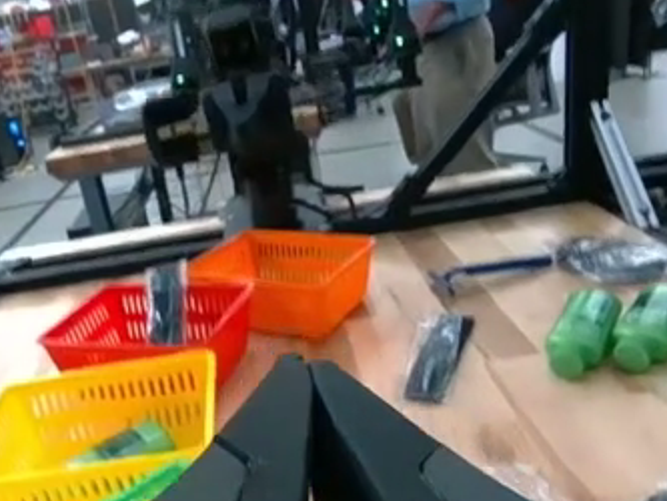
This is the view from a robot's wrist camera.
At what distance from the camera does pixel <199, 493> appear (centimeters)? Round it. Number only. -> 6
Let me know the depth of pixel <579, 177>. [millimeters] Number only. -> 869
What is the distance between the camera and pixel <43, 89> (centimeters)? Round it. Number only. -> 442
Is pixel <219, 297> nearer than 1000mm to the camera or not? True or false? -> true
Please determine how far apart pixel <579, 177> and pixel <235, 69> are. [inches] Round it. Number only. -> 19
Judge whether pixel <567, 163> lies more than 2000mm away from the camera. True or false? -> false
